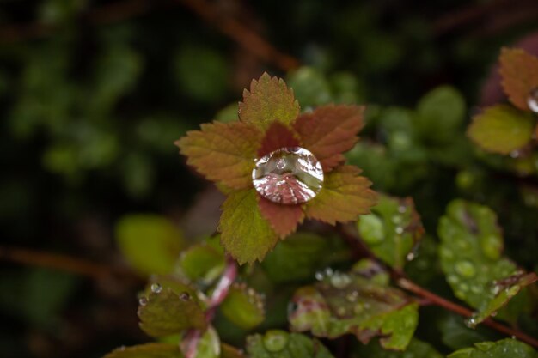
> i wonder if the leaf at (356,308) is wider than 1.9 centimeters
No
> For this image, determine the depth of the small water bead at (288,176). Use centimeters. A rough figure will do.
9 centimeters
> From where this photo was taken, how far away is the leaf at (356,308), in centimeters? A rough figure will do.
10 centimeters
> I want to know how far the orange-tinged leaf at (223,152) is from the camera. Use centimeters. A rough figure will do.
9 centimeters
